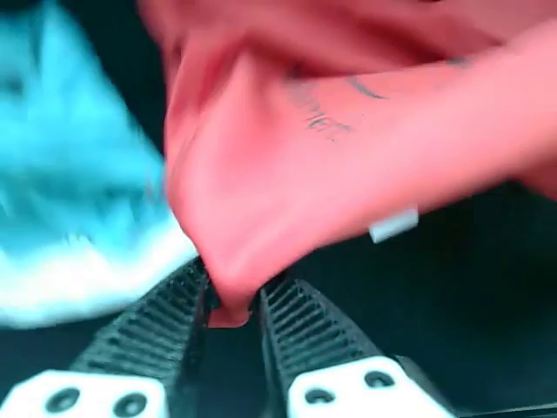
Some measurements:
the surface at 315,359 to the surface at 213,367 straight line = 24cm
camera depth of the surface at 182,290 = 11cm
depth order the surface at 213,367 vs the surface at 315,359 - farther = the surface at 213,367
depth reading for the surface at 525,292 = 25cm
